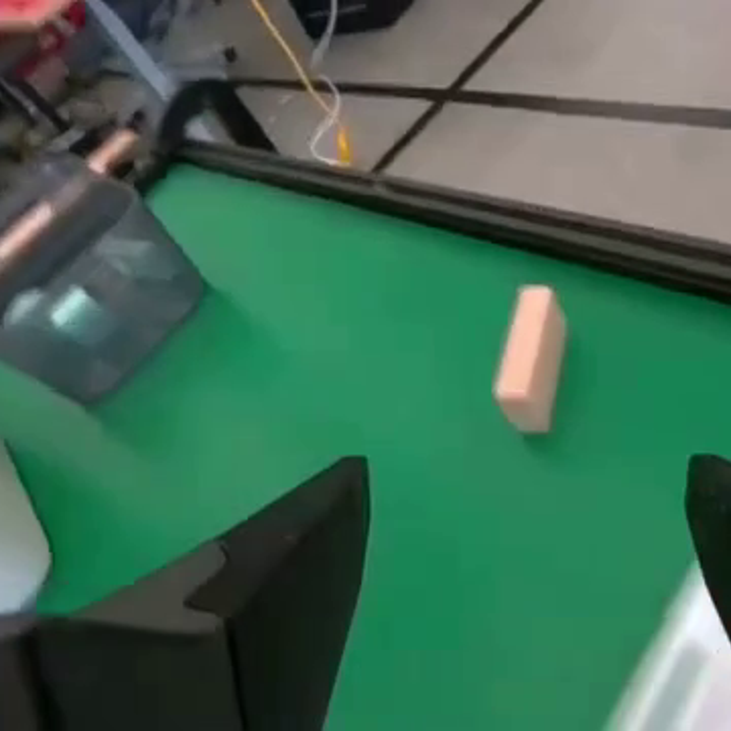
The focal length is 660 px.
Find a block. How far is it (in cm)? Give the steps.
Pixel: (537, 327)
Edge pixels: (518, 429), (543, 287)
Size in the image = √((543 − 518)² + (429 − 287)²) = 144 px
Actual size ≈ 6.7 cm
Depth = focal length × actual size / size in the image = 660 × 6.7 / 144 = 30.7 cm
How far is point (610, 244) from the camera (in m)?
0.326
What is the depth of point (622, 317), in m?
0.316
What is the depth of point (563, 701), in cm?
22.5
